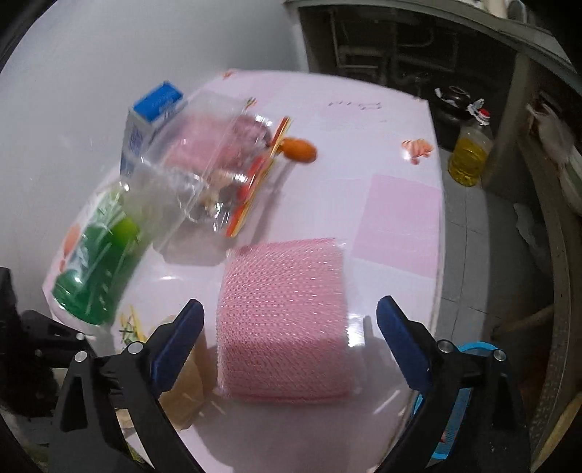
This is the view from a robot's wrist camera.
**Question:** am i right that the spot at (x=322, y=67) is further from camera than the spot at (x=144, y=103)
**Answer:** yep

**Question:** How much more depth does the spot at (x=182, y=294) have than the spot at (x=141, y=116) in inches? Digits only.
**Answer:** 1.9

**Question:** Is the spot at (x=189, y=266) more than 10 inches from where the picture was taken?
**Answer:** nope

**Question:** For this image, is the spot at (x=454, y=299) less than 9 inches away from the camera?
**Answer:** nope

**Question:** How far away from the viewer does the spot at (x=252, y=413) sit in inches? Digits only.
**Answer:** 4.7

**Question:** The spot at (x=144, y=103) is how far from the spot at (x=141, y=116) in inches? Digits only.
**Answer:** 0.5

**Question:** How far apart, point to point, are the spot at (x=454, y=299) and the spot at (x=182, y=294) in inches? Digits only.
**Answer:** 28.1

